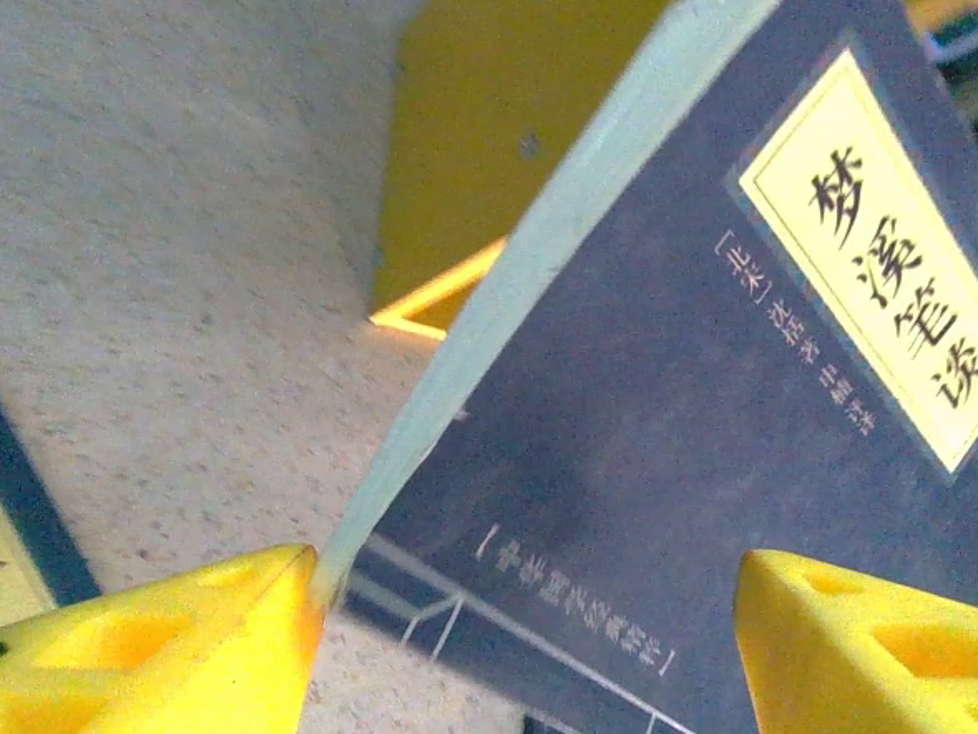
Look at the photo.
Operator: In a straight line, how far is the yellow label at (834, 183) from the fingertips in cm? Leave out the unit.
Robot: 8.3
Operator: Is the robot's tool lined up with the book at (756, 327), allowing 2 cm of error? Yes or no?
Robot: No
Operator: The book at (756, 327) — depth in cm? Leave out the unit.
Robot: 10.9
